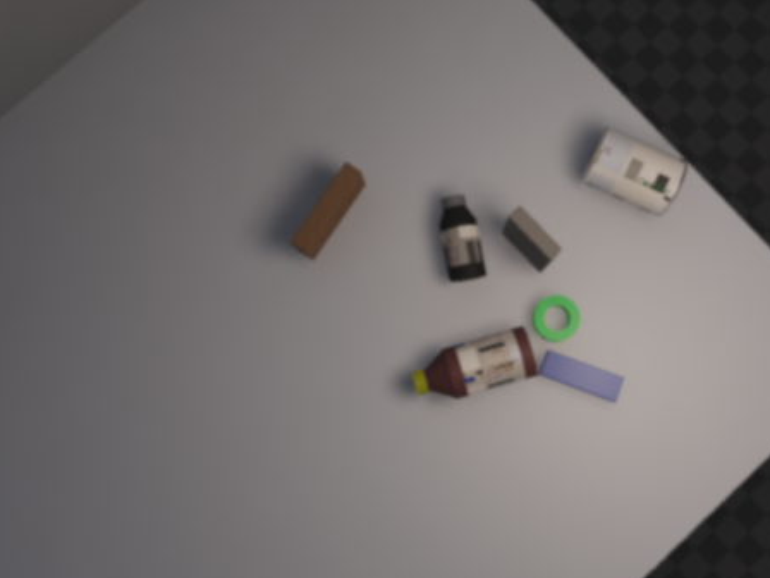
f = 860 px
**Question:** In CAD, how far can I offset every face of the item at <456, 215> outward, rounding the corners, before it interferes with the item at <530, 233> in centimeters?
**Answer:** 3.0

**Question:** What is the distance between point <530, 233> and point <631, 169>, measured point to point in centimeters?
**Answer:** 15.4

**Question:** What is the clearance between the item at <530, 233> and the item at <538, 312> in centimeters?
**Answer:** 3.2

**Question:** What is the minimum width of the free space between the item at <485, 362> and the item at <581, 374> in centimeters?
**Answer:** 0.6

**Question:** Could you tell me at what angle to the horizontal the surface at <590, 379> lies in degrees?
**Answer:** 1

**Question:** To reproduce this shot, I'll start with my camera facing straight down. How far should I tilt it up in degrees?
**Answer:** 8

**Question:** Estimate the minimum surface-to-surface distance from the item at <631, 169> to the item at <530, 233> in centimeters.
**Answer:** 9.2

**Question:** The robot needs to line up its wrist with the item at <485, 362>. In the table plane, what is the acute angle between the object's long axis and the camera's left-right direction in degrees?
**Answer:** 16

